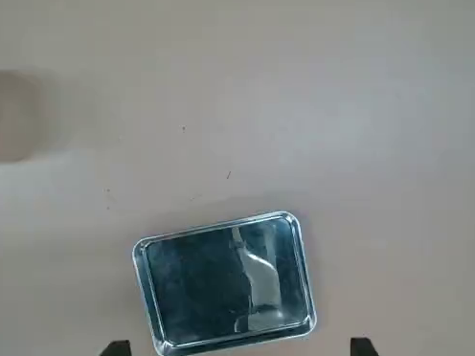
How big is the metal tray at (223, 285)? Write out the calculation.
True span: about 26.8 cm
Opposite edges: (143, 300), (306, 270)
Apparent span = sqrt((306 - 143)^2 + (300 - 270)^2) = 166 px
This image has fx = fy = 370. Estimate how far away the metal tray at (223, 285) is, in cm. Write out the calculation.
Distance = focal length * true span / apparent span = 370 * 26.8 / 166 = 59.7 cm
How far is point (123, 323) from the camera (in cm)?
61.1
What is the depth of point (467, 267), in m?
0.598
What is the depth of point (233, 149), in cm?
57.9
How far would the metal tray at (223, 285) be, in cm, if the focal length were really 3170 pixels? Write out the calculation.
Distance = focal length * true span / apparent span = 3170 * 26.8 / 166 = 511.8 cm
